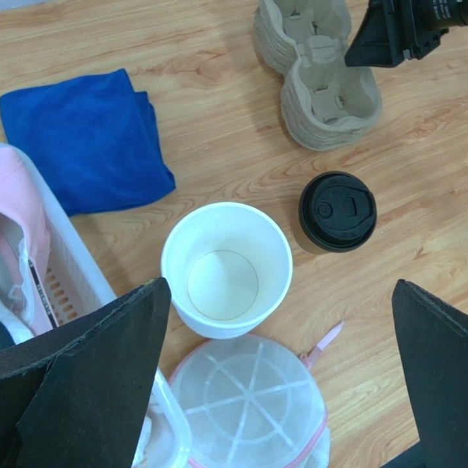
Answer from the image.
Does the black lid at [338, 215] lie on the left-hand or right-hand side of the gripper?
right
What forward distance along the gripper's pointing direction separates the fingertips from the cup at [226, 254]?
0.15 m
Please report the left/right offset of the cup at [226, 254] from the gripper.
left: 0.05 m
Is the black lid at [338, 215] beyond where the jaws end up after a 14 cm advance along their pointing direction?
yes
